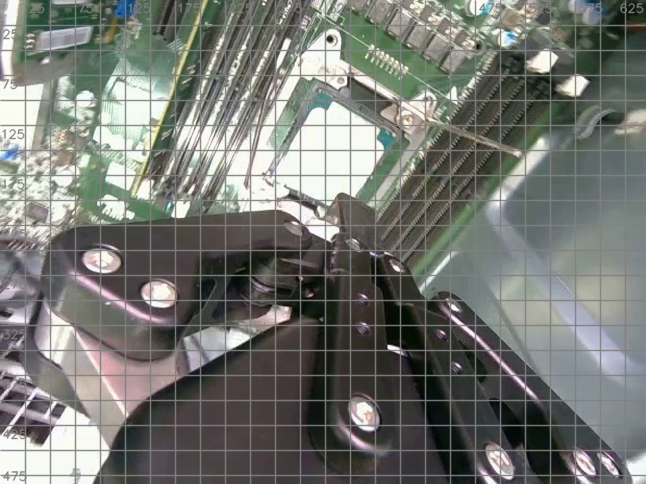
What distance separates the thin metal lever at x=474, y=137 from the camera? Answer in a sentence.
The thin metal lever at x=474, y=137 lies at roughly 0.208m from the camera.
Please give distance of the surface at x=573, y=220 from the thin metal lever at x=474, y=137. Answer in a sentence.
The real-world distance between the surface at x=573, y=220 and the thin metal lever at x=474, y=137 is approximately 0.064m.
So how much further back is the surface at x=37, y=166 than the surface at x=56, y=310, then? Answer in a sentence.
Relative to the camera, the surface at x=37, y=166 is deeper than the surface at x=56, y=310 by 0.149m.
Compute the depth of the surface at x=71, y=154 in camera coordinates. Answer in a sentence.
Along the camera's viewing axis, the surface at x=71, y=154 is 0.213m out.
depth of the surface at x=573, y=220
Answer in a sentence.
In camera coordinates, the surface at x=573, y=220 has a depth of 0.175m.
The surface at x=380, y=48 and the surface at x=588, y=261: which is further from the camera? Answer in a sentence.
Checking the surface at x=380, y=48 against the surface at x=588, y=261, the farther from the camera turns out to be the surface at x=380, y=48.
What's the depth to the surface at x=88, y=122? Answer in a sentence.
Judging by eye, the surface at x=88, y=122 is 0.205m from the camera.
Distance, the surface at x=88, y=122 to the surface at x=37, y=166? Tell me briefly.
The surface at x=88, y=122 and the surface at x=37, y=166 are 0.043m apart.
